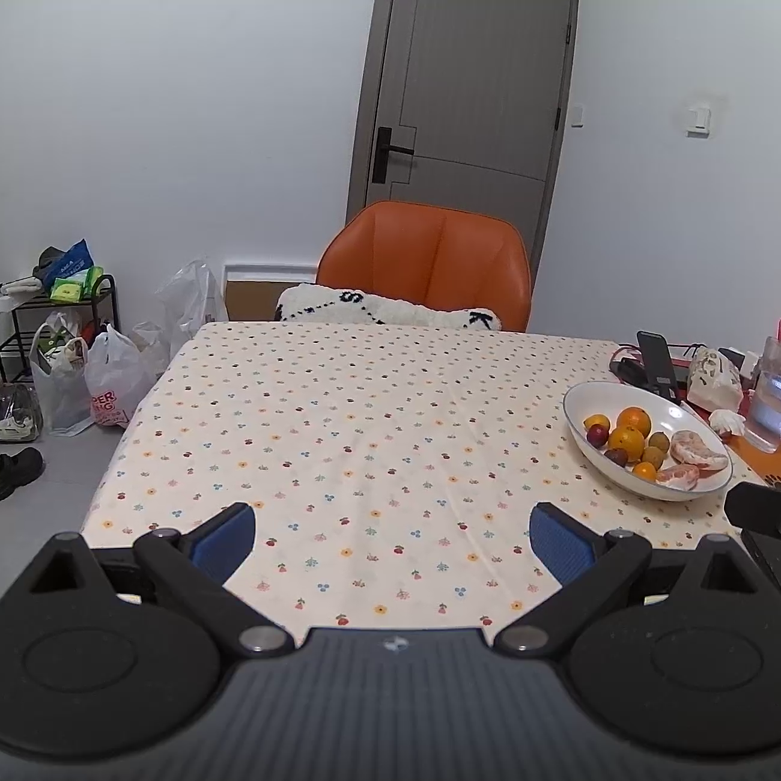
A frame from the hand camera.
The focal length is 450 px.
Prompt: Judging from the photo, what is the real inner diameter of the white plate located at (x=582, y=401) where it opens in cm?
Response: 19.3

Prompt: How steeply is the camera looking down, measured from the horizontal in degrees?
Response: 29

